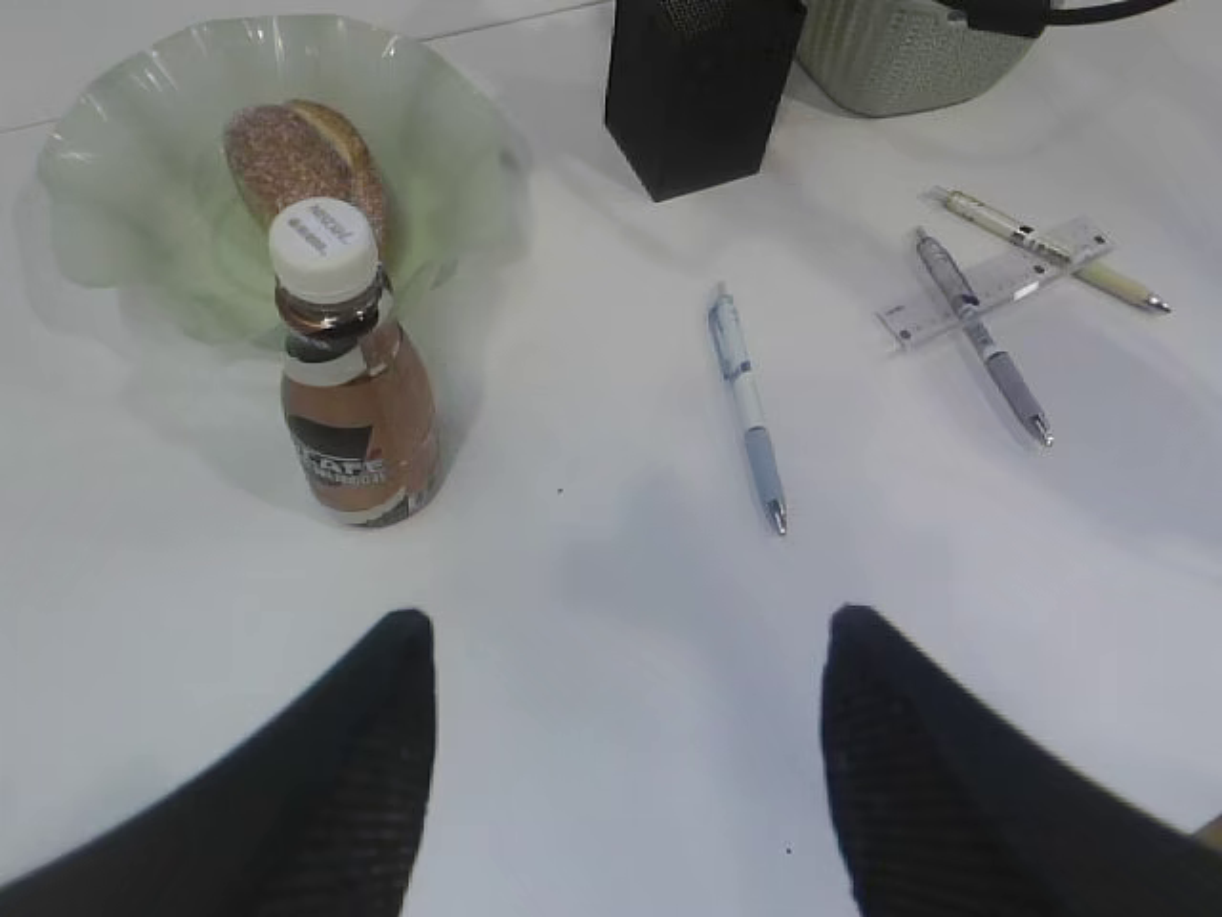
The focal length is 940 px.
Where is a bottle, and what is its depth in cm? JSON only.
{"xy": [354, 392], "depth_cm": 33.7}
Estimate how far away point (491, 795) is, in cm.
36.9
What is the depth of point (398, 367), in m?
0.346
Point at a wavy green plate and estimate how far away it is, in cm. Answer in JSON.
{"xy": [149, 214], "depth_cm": 47.7}
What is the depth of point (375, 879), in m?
0.095
